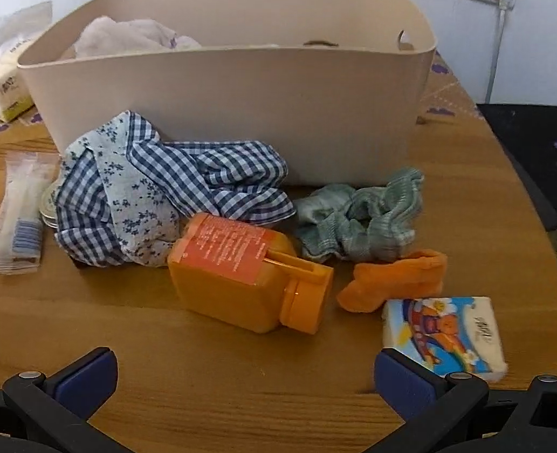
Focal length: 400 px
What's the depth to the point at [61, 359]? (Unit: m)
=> 0.205
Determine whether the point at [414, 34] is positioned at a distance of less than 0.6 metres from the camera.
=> yes
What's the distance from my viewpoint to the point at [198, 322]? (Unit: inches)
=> 8.9
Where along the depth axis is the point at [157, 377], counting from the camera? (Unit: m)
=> 0.201
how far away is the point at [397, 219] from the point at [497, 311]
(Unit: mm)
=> 94
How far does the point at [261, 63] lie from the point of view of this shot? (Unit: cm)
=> 20.7
